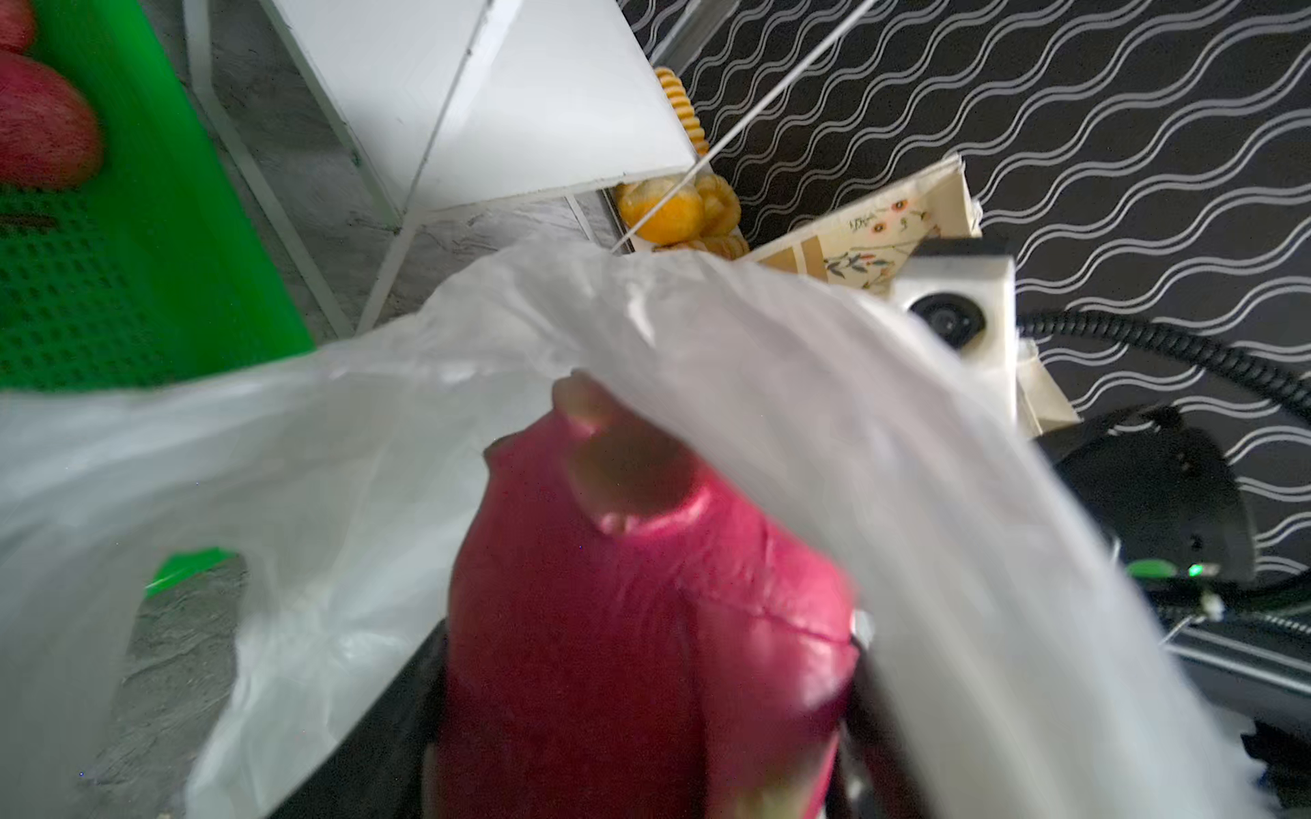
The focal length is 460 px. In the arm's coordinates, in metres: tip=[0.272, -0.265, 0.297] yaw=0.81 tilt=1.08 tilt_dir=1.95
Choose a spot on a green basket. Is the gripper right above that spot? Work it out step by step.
Green basket: pixel (143, 297)
Going straight down, the gripper lands at: (442, 640)
Gap right in the image ~ -0.158 m
Gap up in the image ~ 0.170 m
Image right, in the arm's axes = (cos(yaw), sin(yaw)) = (cos(0.81), sin(0.81)) = (0.689, 0.724)
Image up, in the arm's axes = (-sin(yaw), cos(yaw)) = (-0.724, 0.689)
Move = gap right * image right + gap up * image up = -0.158 * (0.689, 0.724) + 0.170 * (-0.724, 0.689) = (-0.232, 0.003) m
New position = tip + move = (0.272, -0.265) + (-0.232, 0.003) = (0.040, -0.262) m
Distance to move = sqrt((-0.232)**2 + 0.003**2) = 0.232 m
Lined up (within 0.02 m)? 0.232 >= 0.02, so no
